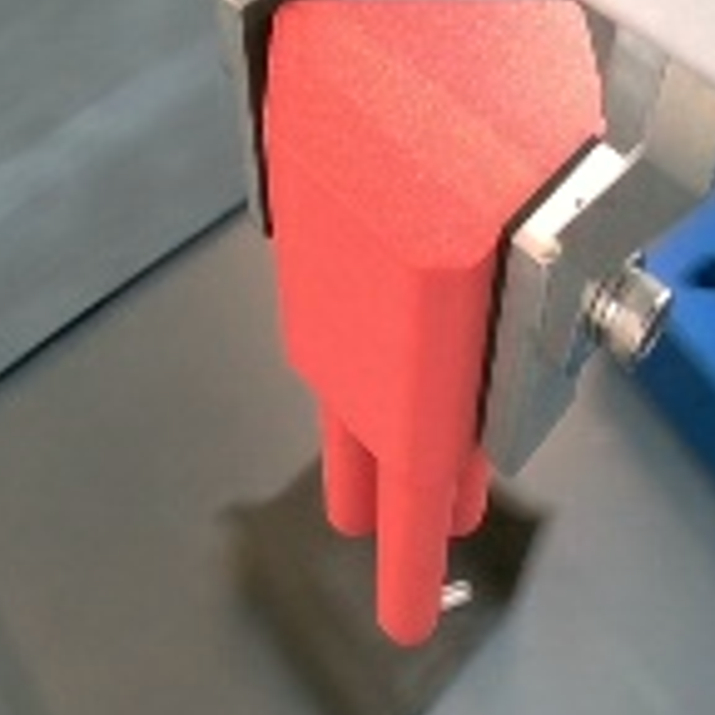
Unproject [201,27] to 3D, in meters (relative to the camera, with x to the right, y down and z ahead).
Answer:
(-0.101, -0.160, 0.518)

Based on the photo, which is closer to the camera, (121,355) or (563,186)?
(563,186)

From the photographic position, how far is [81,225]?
1.591 ft

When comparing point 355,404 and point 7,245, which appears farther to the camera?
point 7,245

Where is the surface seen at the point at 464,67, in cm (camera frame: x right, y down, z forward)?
(1.8, -3.6, 13.0)

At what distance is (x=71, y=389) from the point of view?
46.6cm

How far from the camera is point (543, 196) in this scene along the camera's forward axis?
0.116 m

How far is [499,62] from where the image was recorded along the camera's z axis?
131 mm

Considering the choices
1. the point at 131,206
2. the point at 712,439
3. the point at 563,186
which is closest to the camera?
the point at 563,186

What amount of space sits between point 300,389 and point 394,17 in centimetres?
34.0

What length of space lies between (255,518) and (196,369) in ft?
0.341

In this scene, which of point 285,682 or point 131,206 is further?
point 131,206

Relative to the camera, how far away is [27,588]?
1.337 feet

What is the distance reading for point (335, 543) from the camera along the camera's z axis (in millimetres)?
414

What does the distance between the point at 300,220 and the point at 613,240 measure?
4.9cm

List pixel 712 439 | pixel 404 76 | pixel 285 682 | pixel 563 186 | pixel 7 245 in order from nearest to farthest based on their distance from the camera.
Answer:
1. pixel 563 186
2. pixel 404 76
3. pixel 285 682
4. pixel 712 439
5. pixel 7 245

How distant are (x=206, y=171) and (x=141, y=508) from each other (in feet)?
0.593

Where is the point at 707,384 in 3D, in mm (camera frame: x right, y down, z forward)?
(193, 12, 424)

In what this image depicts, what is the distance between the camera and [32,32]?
1.548ft

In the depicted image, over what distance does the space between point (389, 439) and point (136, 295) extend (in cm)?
39.8

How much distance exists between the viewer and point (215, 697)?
383 mm

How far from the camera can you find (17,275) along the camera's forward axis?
0.468 metres

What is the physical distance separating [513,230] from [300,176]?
0.111 feet
